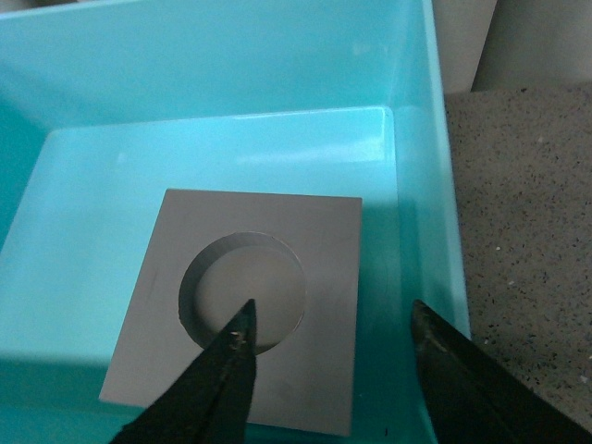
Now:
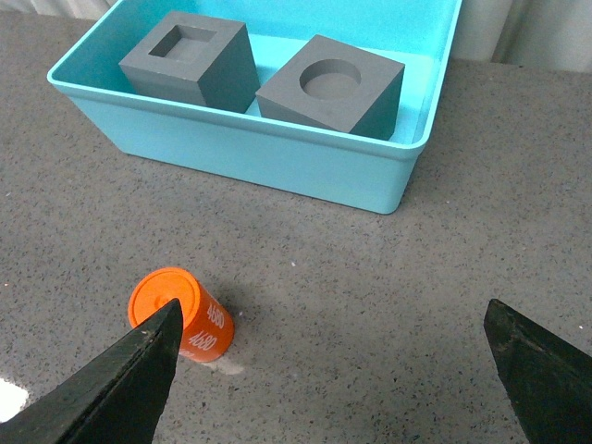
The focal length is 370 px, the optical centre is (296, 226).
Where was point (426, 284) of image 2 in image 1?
out of view
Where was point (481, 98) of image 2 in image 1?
[482, 163]
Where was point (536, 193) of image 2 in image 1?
out of view
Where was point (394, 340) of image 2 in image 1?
out of view
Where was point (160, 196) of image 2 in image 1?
out of view
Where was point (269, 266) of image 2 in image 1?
out of view
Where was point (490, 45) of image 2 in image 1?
[471, 68]
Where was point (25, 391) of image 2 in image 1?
out of view
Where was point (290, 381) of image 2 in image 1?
out of view
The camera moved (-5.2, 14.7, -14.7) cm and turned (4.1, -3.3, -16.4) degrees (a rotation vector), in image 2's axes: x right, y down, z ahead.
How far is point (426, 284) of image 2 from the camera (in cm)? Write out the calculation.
In image 1: out of view, so can't triangulate
Depth ≈ 28.7 cm
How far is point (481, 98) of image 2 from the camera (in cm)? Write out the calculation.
In image 1: (482, 163)
Lens distortion: small
With the camera's turn undone = (482, 163) rotated by (-4.1, 3.3, 16.4) degrees = (515, 247)
Shift in y = 247 - 98 = 149 px
Pixels from centre = 247 - 226 = 21 px
Depth = (focal length * move down - pixels from centre * move ahead) / shift = (370 * 14.7 - 21 * (-14.7)) / 149 = (5439 - (-308.7)) / 149 = 5747.7 / 149 = 38.6 cm
